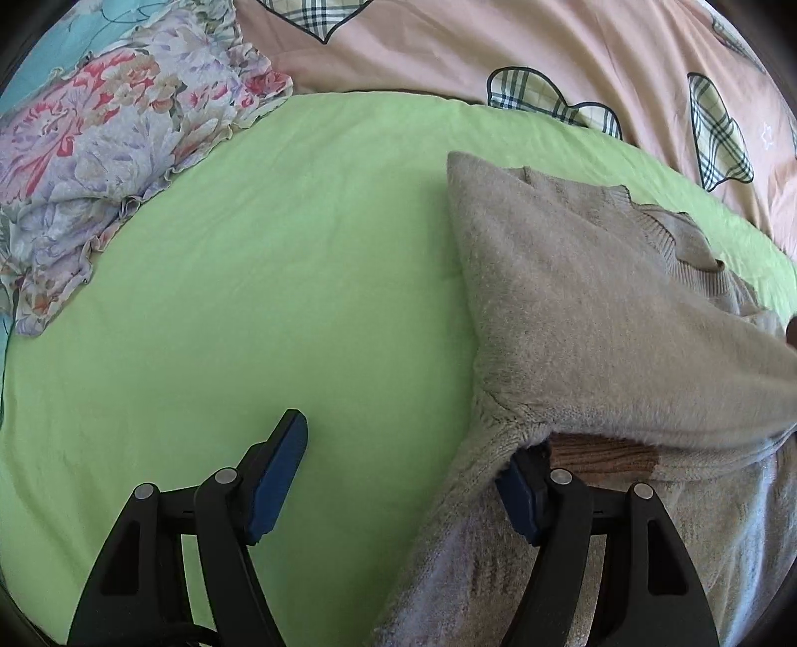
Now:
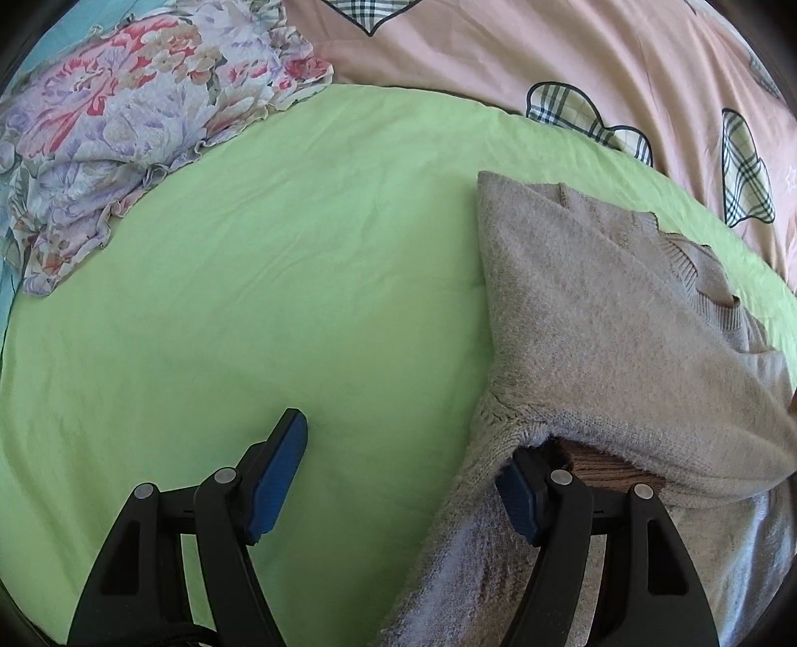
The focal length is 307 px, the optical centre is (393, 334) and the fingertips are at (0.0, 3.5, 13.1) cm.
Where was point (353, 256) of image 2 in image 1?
[319, 264]
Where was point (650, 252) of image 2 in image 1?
[624, 225]
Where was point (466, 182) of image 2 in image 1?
[428, 178]
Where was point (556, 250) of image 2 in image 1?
[537, 228]
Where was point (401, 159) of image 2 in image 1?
[362, 162]
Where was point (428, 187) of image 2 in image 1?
[389, 188]
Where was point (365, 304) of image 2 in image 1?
[333, 310]
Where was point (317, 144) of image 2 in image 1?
[280, 157]
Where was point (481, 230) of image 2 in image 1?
[455, 215]
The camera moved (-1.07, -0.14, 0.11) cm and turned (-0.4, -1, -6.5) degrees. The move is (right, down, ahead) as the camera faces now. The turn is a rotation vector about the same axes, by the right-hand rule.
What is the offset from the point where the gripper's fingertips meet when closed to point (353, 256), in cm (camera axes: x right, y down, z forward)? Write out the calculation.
In image 1: (319, 264)
Lens distortion: too large to triangulate
Depth by eye ≈ 15.9 cm
Right of the camera = (x − centre x) × depth / focal length = (353 − 393) × 15.9 / 307 = -2.1 cm
Down from the camera = (y − centre y) × depth / focal length = (256 − 334) × 15.9 / 307 = -4.0 cm
From the fingertips = (right, down, depth) − fingertips = (-2.1, -4.0, 15.9) − (0.0, 3.5, 13.1) = (-2.1, -7.5, 2.8) cm
Is that point where the fingertips would close? no
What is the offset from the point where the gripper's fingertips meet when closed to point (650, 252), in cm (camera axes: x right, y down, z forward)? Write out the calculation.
In image 1: (624, 225)
Lens distortion: too large to triangulate
Depth by eye ≈ 16.2 cm
Right of the camera ≈ 19.1 cm
Down from the camera ≈ -6.1 cm
From the fingertips = (right, down, depth) − fingertips = (19.1, -6.1, 16.2) − (0.0, 3.5, 13.1) = (19.1, -9.6, 3.1) cm
Is that point where the fingertips would close? no
